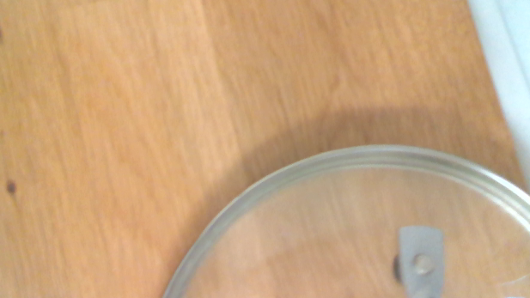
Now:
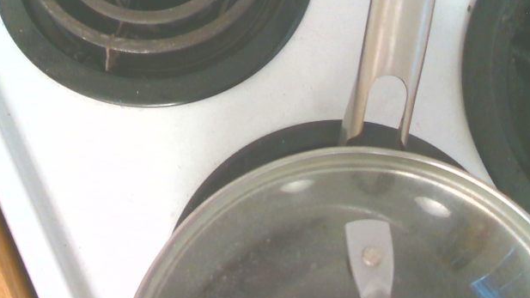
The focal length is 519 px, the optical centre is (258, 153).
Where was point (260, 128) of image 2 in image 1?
out of view
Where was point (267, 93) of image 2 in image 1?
out of view
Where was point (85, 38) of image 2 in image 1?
out of view
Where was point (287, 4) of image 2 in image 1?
out of view
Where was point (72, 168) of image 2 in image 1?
out of view
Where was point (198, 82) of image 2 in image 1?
out of view
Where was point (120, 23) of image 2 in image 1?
out of view
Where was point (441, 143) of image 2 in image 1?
out of view
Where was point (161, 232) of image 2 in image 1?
out of view
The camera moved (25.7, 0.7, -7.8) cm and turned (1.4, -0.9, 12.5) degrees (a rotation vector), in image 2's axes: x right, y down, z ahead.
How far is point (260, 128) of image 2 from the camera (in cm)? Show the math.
In image 1: out of view, so can't triangulate
Depth ≈ 29.6 cm
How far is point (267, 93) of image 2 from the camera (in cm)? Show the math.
In image 1: out of view, so can't triangulate
Depth ≈ 30.0 cm
